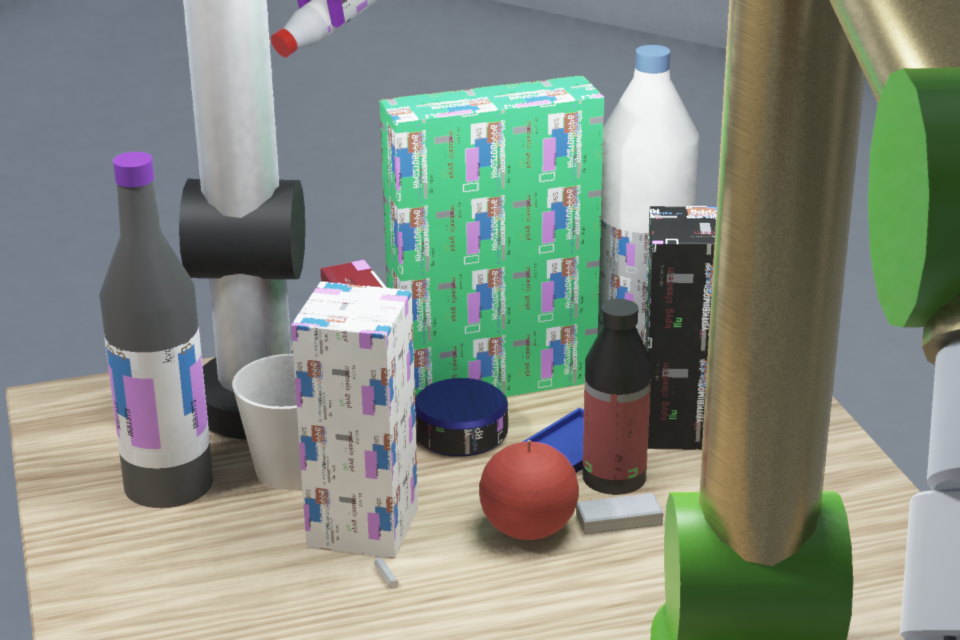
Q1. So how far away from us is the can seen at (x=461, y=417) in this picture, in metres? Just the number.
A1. 1.54

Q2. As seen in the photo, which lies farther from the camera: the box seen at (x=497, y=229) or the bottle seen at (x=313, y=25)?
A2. bottle

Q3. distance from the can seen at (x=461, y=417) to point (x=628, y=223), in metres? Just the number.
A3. 0.23

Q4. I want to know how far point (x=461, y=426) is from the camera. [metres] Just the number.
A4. 1.53

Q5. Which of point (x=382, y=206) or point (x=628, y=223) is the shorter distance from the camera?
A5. point (x=628, y=223)

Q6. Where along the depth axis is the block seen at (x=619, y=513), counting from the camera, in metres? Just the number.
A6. 1.44

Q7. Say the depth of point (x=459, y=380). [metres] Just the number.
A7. 1.59

